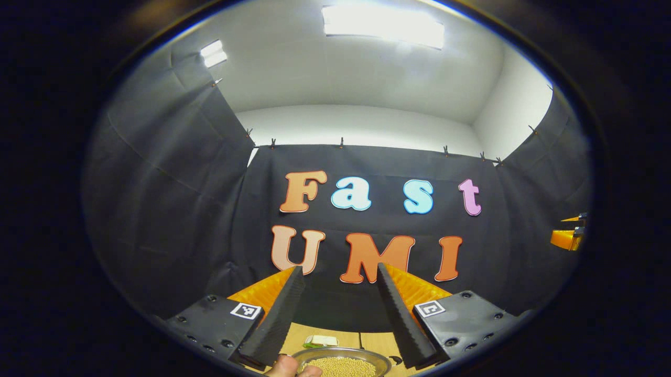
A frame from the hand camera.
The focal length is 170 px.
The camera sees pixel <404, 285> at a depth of 9.7 cm.
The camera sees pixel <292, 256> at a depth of 77.1 cm.
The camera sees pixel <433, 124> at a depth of 198.5 cm.
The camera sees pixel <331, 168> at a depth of 108.6 cm.
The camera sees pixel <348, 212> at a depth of 86.7 cm.
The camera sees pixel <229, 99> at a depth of 217.9 cm.
